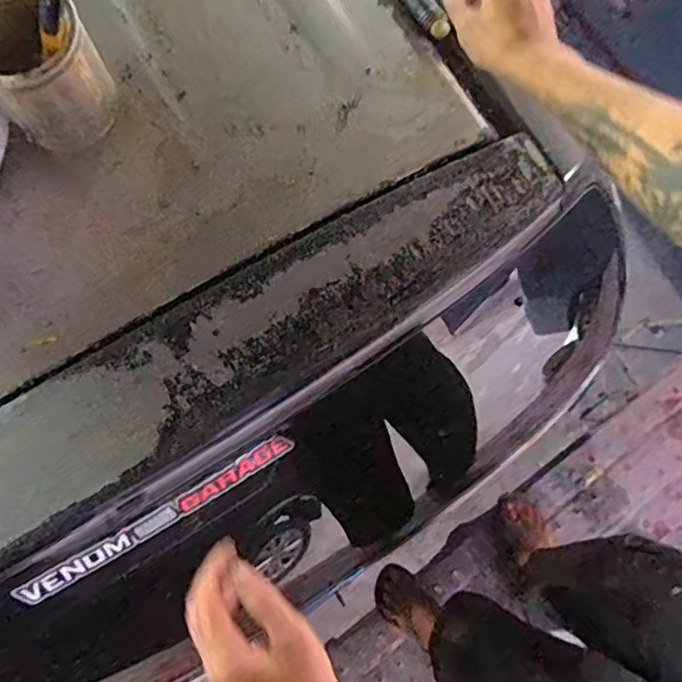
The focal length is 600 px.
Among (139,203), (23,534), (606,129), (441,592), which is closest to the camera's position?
(606,129)

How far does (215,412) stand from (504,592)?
0.931 meters

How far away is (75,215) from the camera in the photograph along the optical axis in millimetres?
554

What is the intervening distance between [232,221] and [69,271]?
6.25 inches

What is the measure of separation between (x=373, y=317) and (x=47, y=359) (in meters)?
0.298

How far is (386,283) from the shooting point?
0.566 metres

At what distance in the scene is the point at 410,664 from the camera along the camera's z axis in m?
1.231

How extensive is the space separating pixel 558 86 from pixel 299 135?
0.243m

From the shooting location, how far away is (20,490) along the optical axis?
50.9 cm

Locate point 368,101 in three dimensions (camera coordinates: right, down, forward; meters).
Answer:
(0.028, -0.241, 0.603)

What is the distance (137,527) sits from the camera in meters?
0.580

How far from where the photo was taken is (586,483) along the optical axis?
4.363ft

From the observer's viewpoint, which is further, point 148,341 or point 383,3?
point 383,3

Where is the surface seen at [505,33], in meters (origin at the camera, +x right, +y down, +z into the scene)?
(0.131, -0.245, 0.482)

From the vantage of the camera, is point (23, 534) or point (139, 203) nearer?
point (23, 534)

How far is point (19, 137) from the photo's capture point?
0.541 metres

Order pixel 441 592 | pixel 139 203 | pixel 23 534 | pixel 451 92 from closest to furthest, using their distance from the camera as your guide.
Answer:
pixel 23 534, pixel 139 203, pixel 451 92, pixel 441 592

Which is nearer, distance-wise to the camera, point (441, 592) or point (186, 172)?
point (186, 172)

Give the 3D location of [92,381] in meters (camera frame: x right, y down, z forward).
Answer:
(-0.221, 0.036, 0.527)

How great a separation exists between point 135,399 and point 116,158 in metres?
0.231

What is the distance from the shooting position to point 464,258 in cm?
57.9

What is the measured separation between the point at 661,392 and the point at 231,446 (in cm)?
116.0

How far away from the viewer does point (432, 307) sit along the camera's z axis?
57.3cm
